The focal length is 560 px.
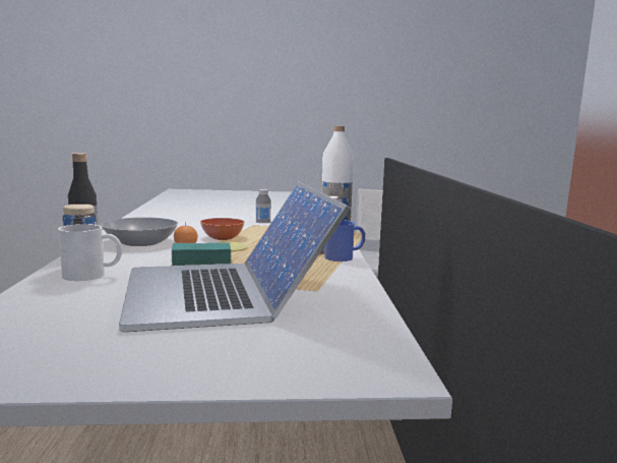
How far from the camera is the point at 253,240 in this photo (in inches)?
60.22

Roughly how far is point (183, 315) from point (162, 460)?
1415mm

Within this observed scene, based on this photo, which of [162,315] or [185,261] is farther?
[185,261]

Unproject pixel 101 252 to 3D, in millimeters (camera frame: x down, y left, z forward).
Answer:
(44, 414, 1138)

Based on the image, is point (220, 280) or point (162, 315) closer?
point (162, 315)

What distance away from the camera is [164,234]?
1.415m

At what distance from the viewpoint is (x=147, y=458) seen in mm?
2077

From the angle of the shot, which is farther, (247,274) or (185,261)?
(185,261)

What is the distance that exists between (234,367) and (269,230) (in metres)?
0.501

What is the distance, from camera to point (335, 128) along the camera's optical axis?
159.0 cm

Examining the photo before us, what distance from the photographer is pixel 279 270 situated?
3.288ft

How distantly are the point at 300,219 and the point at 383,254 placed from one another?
5.152 feet

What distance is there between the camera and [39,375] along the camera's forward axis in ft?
2.314

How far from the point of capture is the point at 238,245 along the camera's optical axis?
1444mm

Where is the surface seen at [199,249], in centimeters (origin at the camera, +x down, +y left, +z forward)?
(4.1, 23.9, 124.6)

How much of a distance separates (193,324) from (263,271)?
0.233m

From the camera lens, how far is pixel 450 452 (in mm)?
1529
